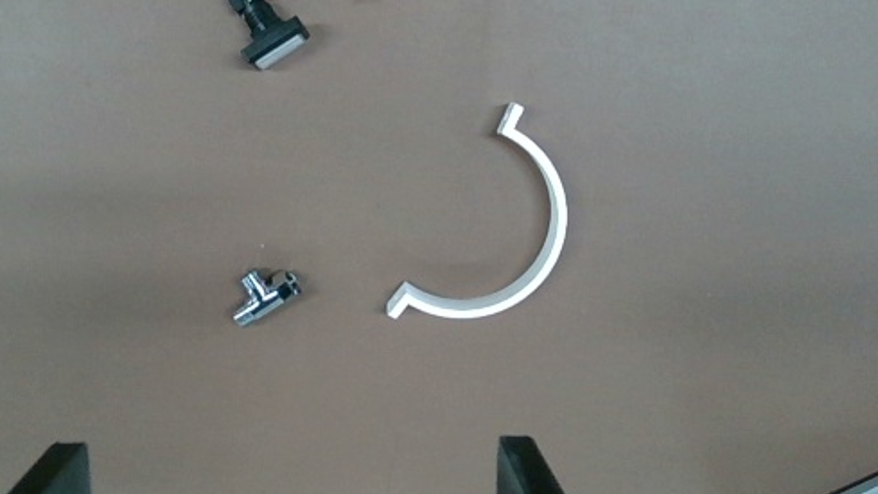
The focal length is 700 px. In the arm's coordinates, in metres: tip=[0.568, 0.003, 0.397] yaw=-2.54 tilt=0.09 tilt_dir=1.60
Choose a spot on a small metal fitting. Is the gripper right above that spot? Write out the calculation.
Small metal fitting: pixel (264, 295)
Going straight down, the gripper lands at: (353, 188)
Offset right in the image ~ -0.072 m
Offset up in the image ~ -0.083 m
Image right, in the arm's axes = (cos(yaw), sin(yaw)) = (cos(-2.54), sin(-2.54)) = (-0.824, -0.566)
Image up, in the arm's axes = (-sin(yaw), cos(yaw)) = (0.566, -0.824)
Move = offset right * image right + offset up * image up = -0.072 * (-0.824, -0.566) + (-0.083) * (0.566, -0.824) = (0.012, 0.109) m
Goal = tip + move = (0.568, 0.003) + (0.012, 0.109) = (0.580, 0.112) m
Length of the move = sqrt(0.012**2 + 0.109**2) = 0.110 m
Lined up (within 0.02 m)? 0.110 >= 0.02, so no
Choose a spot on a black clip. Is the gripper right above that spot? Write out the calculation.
Black clip: pixel (268, 29)
Going straight down, the gripper lands at: (353, 188)
Offset right in the image ~ -0.062 m
Offset up in the image ~ 0.124 m
Image right, in the arm's axes = (cos(yaw), sin(yaw)) = (cos(-2.54), sin(-2.54)) = (-0.824, -0.566)
Image up, in the arm's axes = (-sin(yaw), cos(yaw)) = (0.566, -0.824)
Move = offset right * image right + offset up * image up = -0.062 * (-0.824, -0.566) + 0.124 * (0.566, -0.824) = (0.121, -0.067) m
Goal = tip + move = (0.568, 0.003) + (0.121, -0.067) = (0.689, -0.064) m
Length of the move = sqrt(0.121**2 + (-0.067)**2) = 0.138 m
Lined up (within 0.02 m)? 0.138 >= 0.02, so no
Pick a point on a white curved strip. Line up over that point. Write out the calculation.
White curved strip: pixel (548, 252)
Going straight down, the gripper lands at: (353, 188)
Offset right in the image ~ 0.153 m
Offset up in the image ~ -0.051 m
Image right, in the arm's axes = (cos(yaw), sin(yaw)) = (cos(-2.54), sin(-2.54)) = (-0.824, -0.566)
Image up, in the arm's axes = (-sin(yaw), cos(yaw)) = (0.566, -0.824)
Move = offset right * image right + offset up * image up = 0.153 * (-0.824, -0.566) + (-0.051) * (0.566, -0.824) = (-0.155, -0.045) m
Goal = tip + move = (0.568, 0.003) + (-0.155, -0.045) = (0.413, -0.042) m
Length of the move = sqrt((-0.155)**2 + (-0.045)**2) = 0.161 m
Lined up before moving (within 0.02 m)? 0.161 >= 0.02, so no
